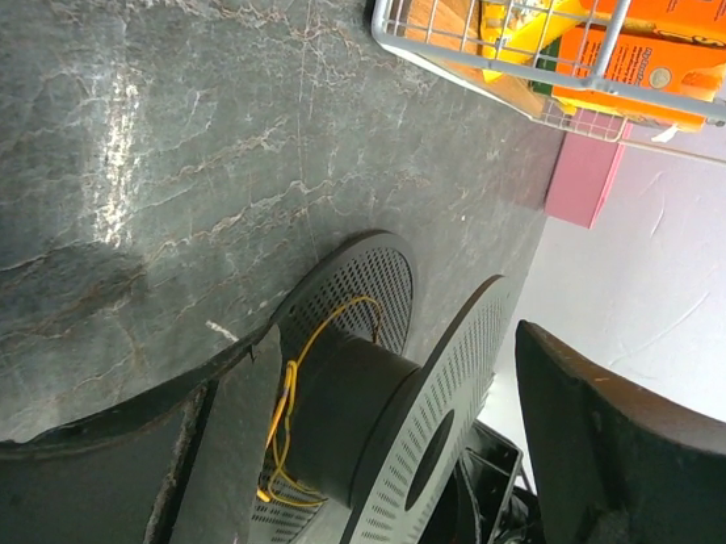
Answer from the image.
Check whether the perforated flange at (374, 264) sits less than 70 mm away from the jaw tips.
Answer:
no
